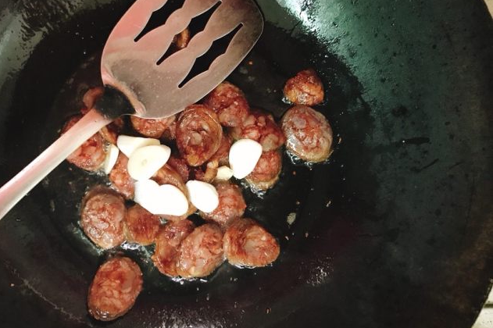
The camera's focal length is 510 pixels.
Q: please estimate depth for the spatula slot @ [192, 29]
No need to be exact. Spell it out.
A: thirty centimetres
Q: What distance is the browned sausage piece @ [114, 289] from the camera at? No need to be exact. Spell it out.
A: twenty-eight centimetres
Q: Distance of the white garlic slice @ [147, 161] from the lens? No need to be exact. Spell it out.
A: twenty-eight centimetres
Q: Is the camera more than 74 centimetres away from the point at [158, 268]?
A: no
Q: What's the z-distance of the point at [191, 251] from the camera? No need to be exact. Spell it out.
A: twenty-eight centimetres
